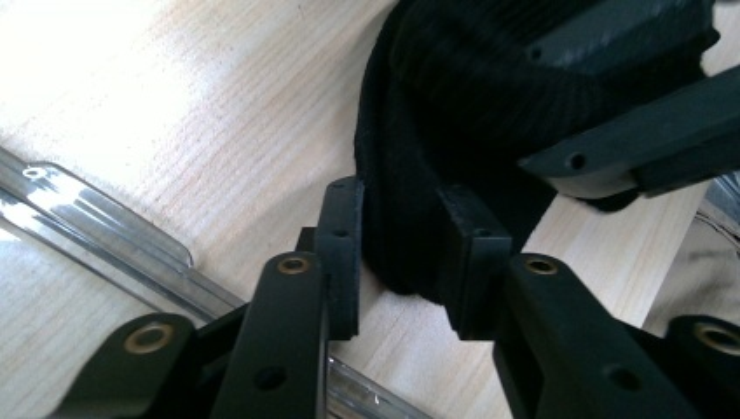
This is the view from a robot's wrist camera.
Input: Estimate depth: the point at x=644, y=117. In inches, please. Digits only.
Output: 2.4
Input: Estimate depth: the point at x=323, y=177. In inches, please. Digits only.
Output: 4.4
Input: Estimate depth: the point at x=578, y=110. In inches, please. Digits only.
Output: 3.3
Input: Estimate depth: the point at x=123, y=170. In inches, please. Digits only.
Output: 3.8
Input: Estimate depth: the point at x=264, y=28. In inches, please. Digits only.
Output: 4.5
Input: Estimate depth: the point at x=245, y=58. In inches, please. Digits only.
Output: 4.3
